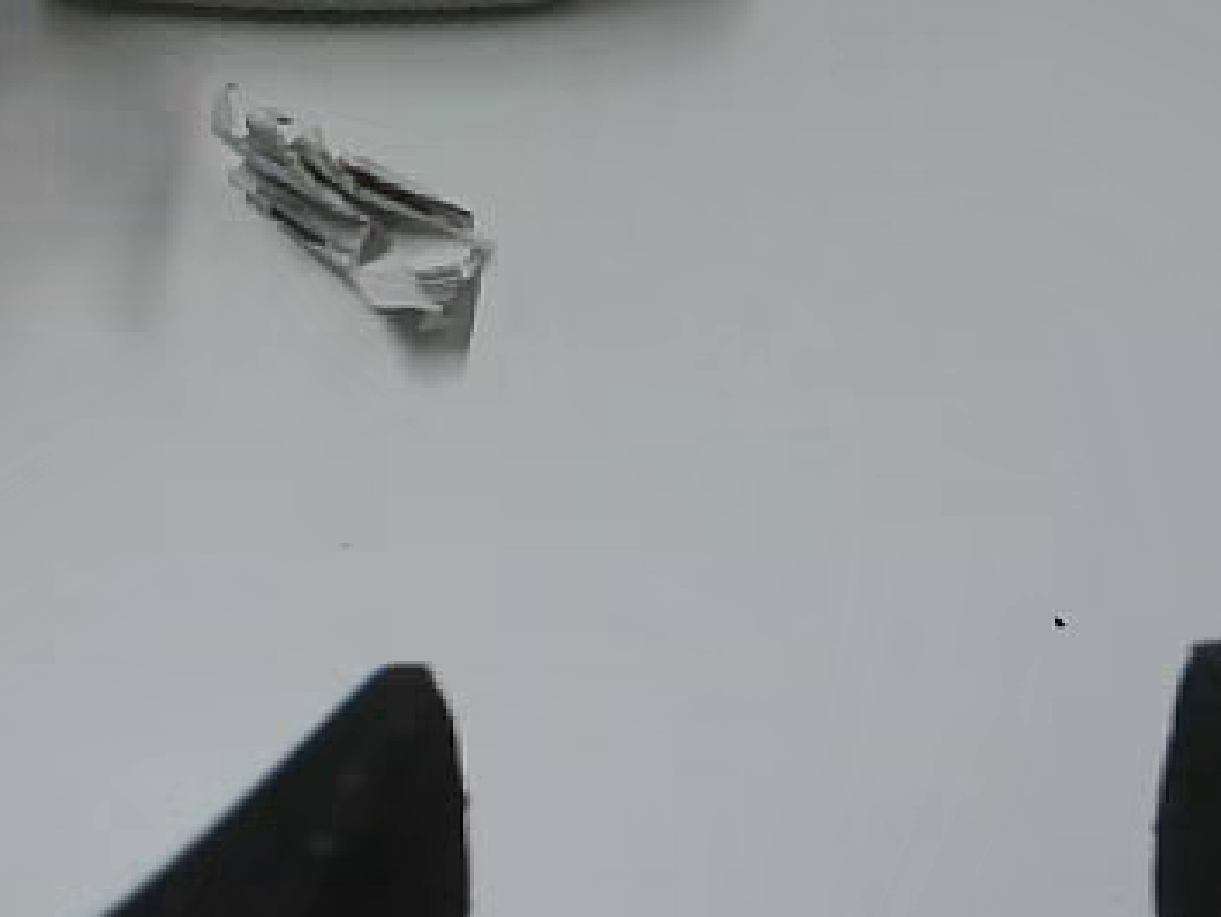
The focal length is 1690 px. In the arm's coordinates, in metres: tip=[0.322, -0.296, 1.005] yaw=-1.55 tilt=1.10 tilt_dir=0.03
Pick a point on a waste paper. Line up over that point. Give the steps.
Waste paper: at (354, 219)
Where the gripper would land: below the picture
Offset right in the picture: about -0.118 m
Offset up in the picture: about 0.263 m
Picture right, in the arm's axes = (cos(yaw), sin(yaw)) = (cos(-1.55), sin(-1.55)) = (0.021, -1.000)
Picture up, in the arm's axes = (-sin(yaw), cos(yaw)) = (1.000, 0.021)
Move = offset right * picture right + offset up * picture up = -0.118 * (0.021, -1.000) + 0.263 * (1.000, 0.021) = (0.261, 0.124) m
New position = tip + move = (0.322, -0.296) + (0.261, 0.124) = (0.583, -0.172) m
Distance to move = sqrt(0.261^2 + 0.124^2) = 0.289 m
Already lined up (within 0.02 m)? 0.289 >= 0.02, so no
